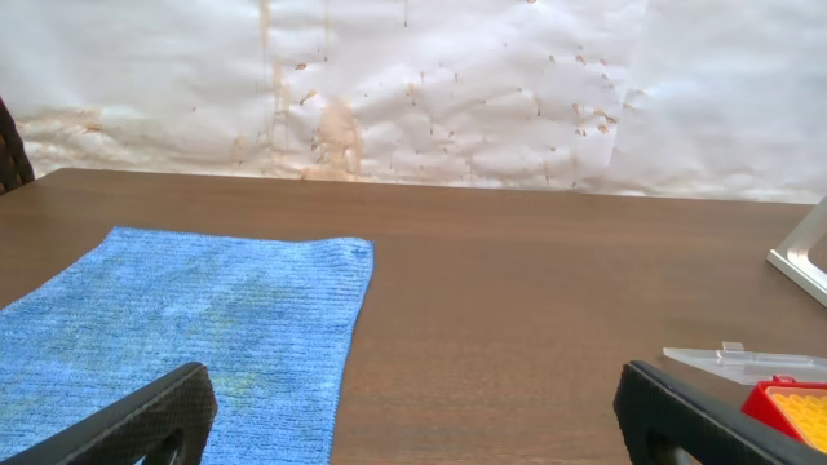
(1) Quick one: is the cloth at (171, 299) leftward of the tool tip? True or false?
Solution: True
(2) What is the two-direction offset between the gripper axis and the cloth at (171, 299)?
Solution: Left 228 millimetres, down 148 millimetres
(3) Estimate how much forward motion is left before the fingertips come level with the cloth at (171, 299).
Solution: ~228 millimetres
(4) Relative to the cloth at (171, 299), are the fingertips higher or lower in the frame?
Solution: Lower
